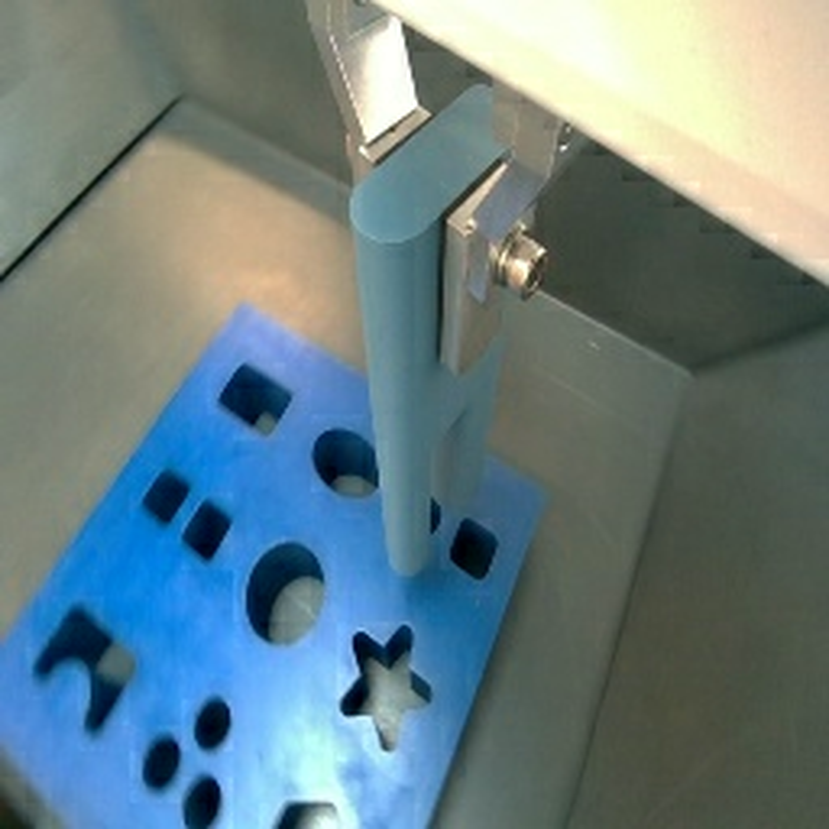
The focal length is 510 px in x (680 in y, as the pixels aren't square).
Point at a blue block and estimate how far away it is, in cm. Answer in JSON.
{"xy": [153, 678], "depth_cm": 26.1}
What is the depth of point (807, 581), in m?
0.246
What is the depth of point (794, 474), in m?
0.279
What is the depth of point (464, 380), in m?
0.169
